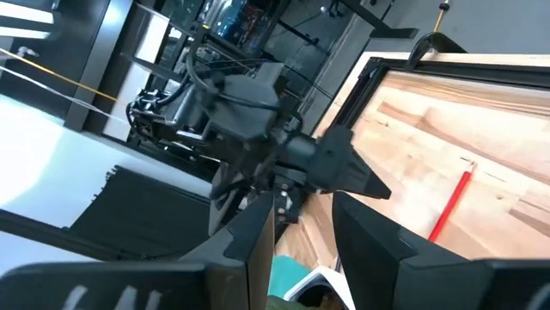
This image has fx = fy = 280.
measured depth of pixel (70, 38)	3.15 m.
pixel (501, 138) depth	0.34 m.
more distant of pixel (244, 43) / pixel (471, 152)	Pixel (244, 43).
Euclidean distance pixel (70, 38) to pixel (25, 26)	1.46 m.
